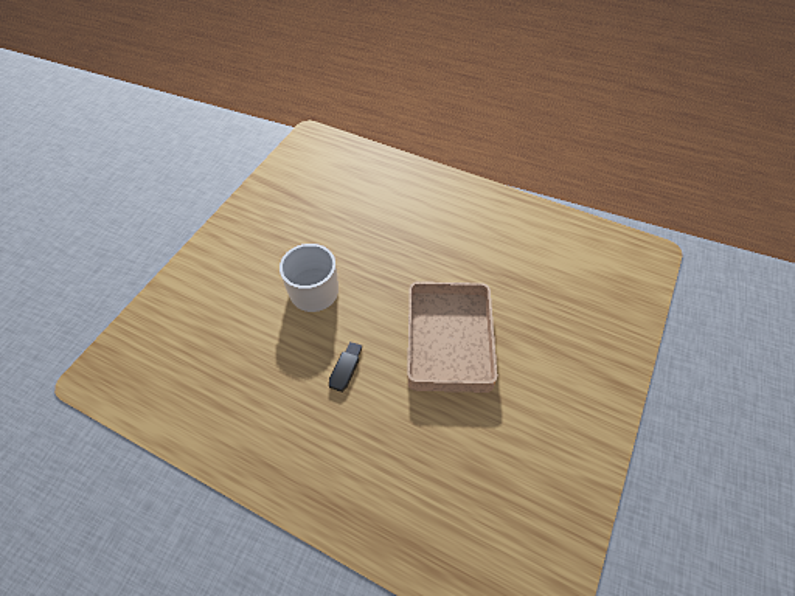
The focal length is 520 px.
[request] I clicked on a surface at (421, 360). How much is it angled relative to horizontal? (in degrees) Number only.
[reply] 0
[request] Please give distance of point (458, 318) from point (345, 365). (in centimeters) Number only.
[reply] 11.3
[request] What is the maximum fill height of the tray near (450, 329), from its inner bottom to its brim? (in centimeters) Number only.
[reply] 1.6
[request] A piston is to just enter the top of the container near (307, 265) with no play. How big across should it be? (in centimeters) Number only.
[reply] 4.5
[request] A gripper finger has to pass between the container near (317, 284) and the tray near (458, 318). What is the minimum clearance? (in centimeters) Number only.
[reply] 6.7
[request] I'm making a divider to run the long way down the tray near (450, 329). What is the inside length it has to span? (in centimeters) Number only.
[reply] 9.6
